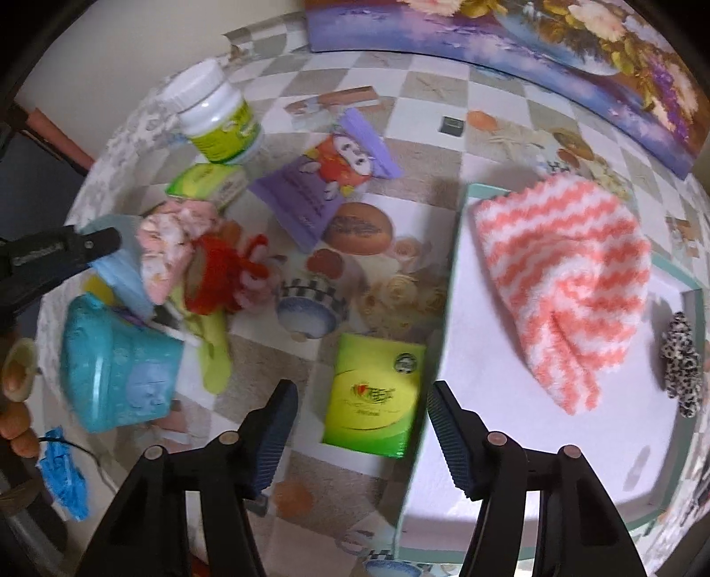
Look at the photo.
Quick one: the green tissue pack at (x=374, y=401) nearer the lens than the surface at (x=165, y=131)? (Y/N)
Answer: Y
What's the depth to the surface at (x=346, y=292)? Report lengths in centimeters.
Answer: roughly 17.2 cm
The surface at (x=550, y=247) is it farther from camera than the surface at (x=222, y=268)? (Y/N)
Answer: N
Calculate the distance from the surface at (x=165, y=131) to the green tissue pack at (x=374, y=401). Report lengths in centimeters.
Answer: roughly 43.5 cm
